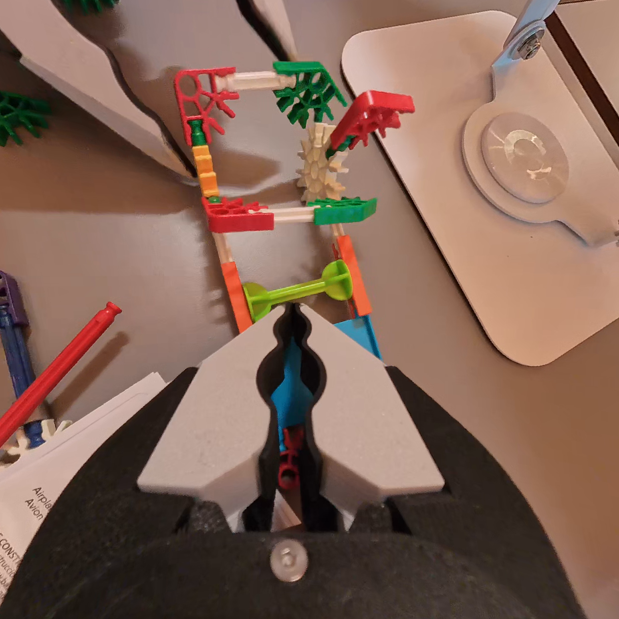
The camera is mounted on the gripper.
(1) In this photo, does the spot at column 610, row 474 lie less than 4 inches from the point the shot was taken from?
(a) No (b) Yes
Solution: a
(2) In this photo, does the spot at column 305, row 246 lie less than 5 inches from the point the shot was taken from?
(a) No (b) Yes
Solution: a
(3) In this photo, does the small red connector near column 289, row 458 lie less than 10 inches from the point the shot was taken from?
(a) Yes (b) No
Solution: a
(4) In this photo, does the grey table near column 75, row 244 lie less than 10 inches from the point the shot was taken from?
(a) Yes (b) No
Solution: a
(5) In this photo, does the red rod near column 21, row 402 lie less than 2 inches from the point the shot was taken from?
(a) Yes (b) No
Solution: b
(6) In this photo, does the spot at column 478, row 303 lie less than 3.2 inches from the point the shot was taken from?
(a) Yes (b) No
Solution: b
